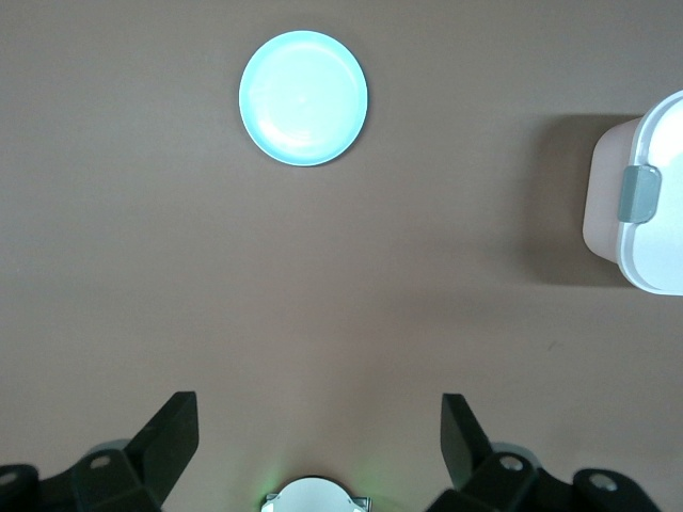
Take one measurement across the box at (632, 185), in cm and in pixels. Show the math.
Actual size ≈ 20.2 cm
Endpoints: (632, 121), (632, 283)
Size in pixels = 283 − 121 = 162 px
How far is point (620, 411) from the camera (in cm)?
69.3
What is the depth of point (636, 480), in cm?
71.8
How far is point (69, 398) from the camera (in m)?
0.719
